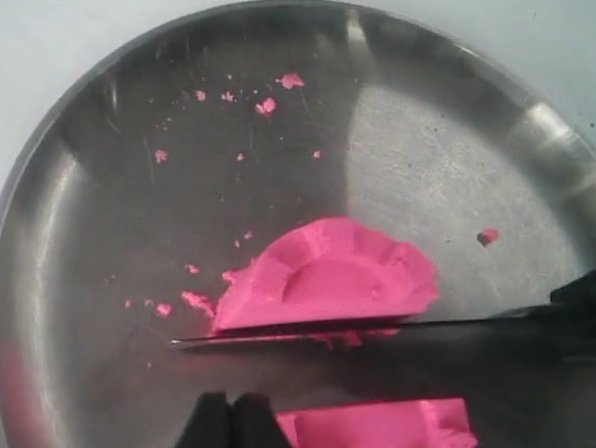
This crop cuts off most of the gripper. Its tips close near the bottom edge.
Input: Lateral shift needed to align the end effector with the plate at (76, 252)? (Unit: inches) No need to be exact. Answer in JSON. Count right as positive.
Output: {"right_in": -2}
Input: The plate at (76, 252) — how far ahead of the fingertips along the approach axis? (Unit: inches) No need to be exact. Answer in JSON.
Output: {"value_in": 4}
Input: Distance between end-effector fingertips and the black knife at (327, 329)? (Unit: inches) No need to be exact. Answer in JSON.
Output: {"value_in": 4}
